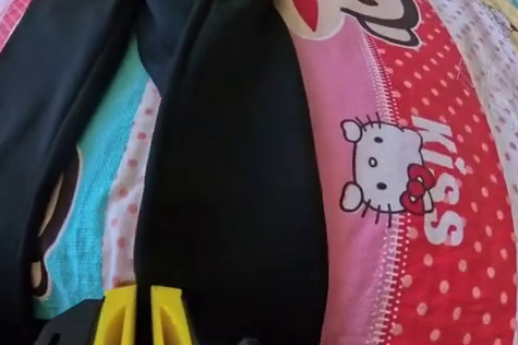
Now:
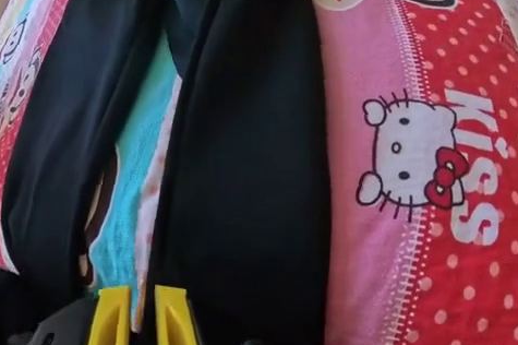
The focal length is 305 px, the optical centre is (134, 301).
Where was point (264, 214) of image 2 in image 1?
[256, 217]
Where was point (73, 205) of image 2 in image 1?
[27, 207]
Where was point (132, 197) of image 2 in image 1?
[98, 199]
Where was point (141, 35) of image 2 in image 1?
[111, 42]
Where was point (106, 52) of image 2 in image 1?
[71, 54]
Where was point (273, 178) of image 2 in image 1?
[263, 183]
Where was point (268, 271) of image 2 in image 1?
[262, 273]
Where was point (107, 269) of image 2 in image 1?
[66, 276]
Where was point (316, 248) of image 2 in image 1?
[308, 250]
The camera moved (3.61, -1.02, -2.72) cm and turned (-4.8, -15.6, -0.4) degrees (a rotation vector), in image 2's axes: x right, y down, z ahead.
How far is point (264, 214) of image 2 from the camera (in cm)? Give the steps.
Same point in image 1: (256, 217)
Lens distortion: too large to triangulate
Depth by eye ≈ 16.0 cm
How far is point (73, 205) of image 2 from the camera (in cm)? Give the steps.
Same point in image 1: (27, 207)
Lens distortion: too large to triangulate
Depth by eye ≈ 28.4 cm
